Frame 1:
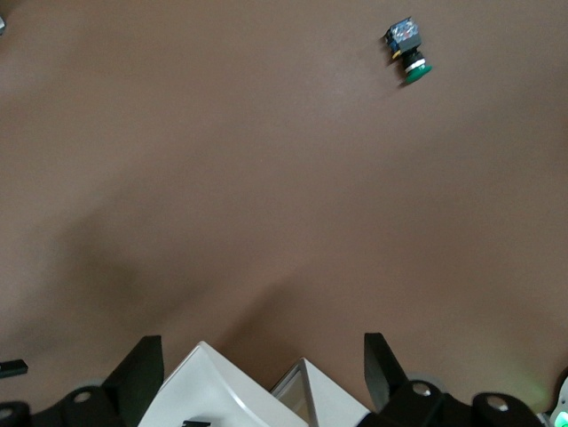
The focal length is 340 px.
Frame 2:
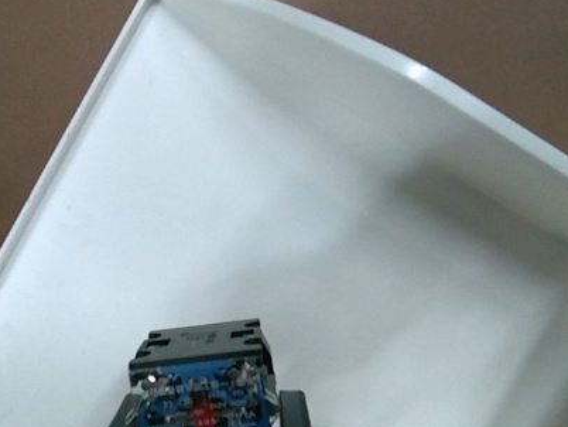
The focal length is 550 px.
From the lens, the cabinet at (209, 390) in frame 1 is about 0.396 metres away.
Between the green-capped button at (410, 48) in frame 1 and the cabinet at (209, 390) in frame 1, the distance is 0.513 metres.
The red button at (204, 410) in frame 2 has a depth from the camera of 0.130 metres.
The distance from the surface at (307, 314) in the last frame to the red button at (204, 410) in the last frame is 0.083 metres.
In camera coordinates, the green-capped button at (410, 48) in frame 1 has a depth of 0.474 metres.
